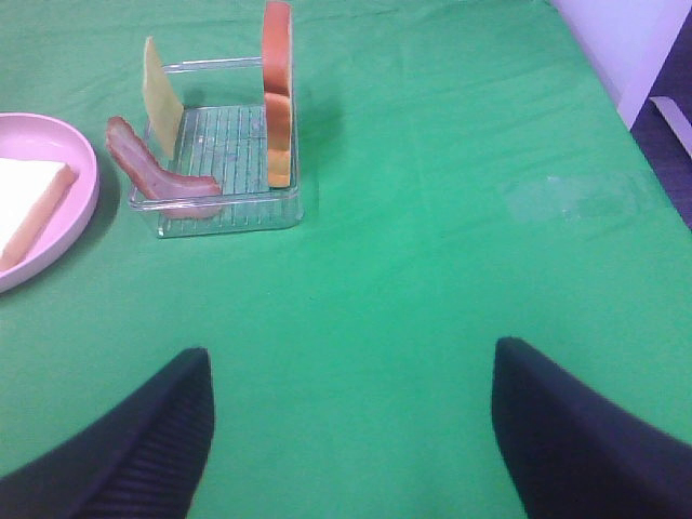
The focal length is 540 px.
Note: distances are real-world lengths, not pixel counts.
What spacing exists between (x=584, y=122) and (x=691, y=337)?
23.7 cm

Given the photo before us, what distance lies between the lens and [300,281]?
425 mm

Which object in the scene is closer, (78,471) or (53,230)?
(78,471)

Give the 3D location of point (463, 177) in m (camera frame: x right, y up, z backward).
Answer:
(0.106, 0.057, -0.492)

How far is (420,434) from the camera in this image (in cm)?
34.9

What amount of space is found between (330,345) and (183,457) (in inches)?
11.55

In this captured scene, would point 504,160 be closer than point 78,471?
No

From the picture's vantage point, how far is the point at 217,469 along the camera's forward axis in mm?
339

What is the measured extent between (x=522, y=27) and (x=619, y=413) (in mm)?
644

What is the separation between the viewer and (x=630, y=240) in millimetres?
442

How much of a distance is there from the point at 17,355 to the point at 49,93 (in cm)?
32.0

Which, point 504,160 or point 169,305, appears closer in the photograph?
point 169,305

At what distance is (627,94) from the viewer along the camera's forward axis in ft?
2.069

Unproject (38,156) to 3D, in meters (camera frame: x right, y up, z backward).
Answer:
(-0.291, 0.080, -0.516)

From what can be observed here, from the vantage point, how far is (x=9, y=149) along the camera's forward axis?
0.520 metres

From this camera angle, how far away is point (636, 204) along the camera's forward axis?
0.465 m

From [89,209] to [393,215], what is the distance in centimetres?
25.4

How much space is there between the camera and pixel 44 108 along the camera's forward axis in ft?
1.869

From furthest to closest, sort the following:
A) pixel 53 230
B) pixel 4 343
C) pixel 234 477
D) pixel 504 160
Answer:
pixel 504 160
pixel 53 230
pixel 4 343
pixel 234 477

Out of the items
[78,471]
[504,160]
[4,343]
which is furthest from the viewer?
[504,160]

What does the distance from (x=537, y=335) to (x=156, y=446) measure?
0.348 meters

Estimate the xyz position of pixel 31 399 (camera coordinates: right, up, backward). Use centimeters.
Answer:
(-21.4, -10.8, -37.1)

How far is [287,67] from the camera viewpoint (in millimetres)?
406
